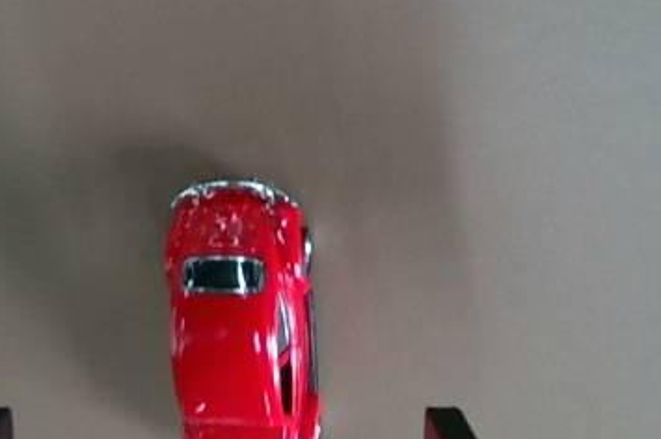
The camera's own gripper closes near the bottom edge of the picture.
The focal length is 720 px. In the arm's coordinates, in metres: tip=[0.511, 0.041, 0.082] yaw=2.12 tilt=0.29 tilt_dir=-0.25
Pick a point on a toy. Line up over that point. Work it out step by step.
Toy: at (241, 244)
Where the gripper would land: (263, 318)
Offset right in the picture ~ -0.007 m
Offset up in the picture ~ 0.021 m
Picture right, in the arm's axes = (cos(yaw), sin(yaw)) = (cos(2.12), sin(2.12)) = (-0.522, 0.853)
Picture up, in the arm's axes = (-sin(yaw), cos(yaw)) = (-0.853, -0.522)
Move = offset right * picture right + offset up * picture up = -0.007 * (-0.522, 0.853) + 0.021 * (-0.853, -0.522) = (-0.014, -0.017) m
Target = tip + move = (0.511, 0.041) + (-0.014, -0.017) = (0.497, 0.024) m
Distance to move = sqrt((-0.014)**2 + (-0.017)**2) = 0.022 m
Lined up before moving (within 0.02 m)? 0.022 >= 0.02, so no
